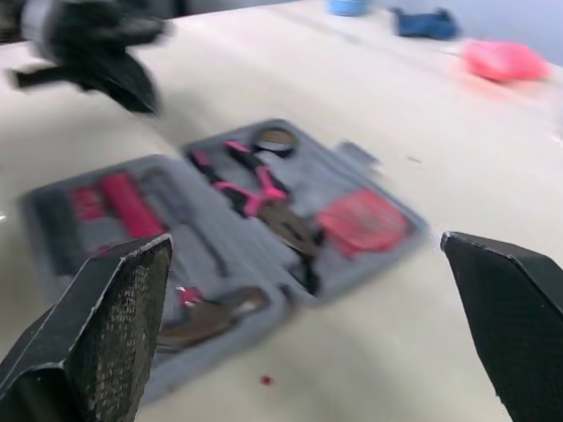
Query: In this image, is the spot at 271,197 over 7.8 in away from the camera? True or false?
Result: true
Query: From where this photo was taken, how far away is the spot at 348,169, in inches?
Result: 13.2 in or so.
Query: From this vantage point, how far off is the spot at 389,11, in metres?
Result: It's about 0.801 m away.
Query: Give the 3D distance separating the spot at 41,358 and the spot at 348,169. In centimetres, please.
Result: Around 30.1 cm.
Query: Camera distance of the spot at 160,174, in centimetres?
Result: Estimated at 31.9 cm.
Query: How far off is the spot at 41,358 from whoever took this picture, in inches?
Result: 2.1 in or so.
